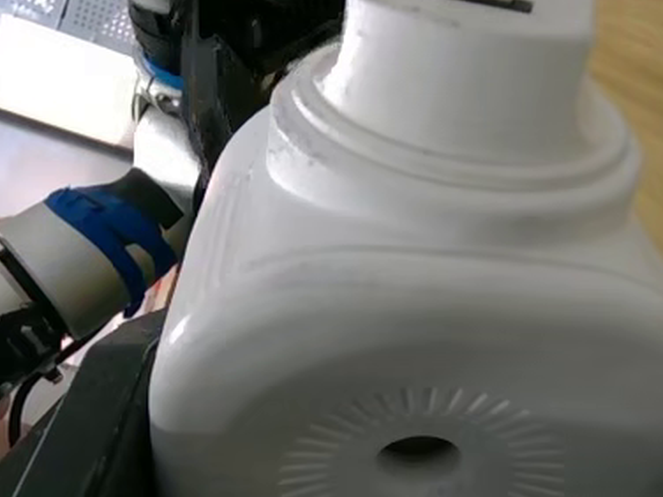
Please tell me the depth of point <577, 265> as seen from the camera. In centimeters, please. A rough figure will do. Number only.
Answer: 6
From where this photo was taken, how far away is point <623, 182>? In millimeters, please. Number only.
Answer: 64
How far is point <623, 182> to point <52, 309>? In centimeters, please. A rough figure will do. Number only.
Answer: 28
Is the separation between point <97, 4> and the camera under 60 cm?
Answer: No.
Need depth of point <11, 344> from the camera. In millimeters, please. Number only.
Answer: 292
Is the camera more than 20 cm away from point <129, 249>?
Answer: Yes.
